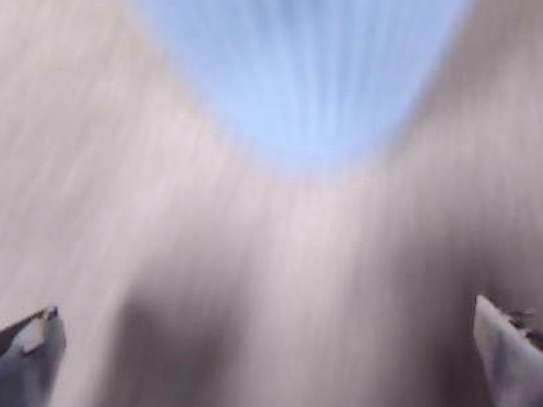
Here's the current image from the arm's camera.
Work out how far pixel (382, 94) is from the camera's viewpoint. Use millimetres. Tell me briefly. The camera sees pixel (382, 94) at a depth of 119 millimetres.
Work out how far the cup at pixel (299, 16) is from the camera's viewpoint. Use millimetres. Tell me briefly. The camera sees the cup at pixel (299, 16) at a depth of 87 millimetres.
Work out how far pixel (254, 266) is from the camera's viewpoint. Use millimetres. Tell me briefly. The camera sees pixel (254, 266) at a depth of 152 millimetres.
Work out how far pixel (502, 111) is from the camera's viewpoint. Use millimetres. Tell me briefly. The camera sees pixel (502, 111) at a depth of 162 millimetres.
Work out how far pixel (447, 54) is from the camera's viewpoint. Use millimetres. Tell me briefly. The camera sees pixel (447, 54) at a depth of 170 millimetres.
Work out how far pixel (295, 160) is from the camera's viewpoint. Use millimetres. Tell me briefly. The camera sees pixel (295, 160) at a depth of 155 millimetres.
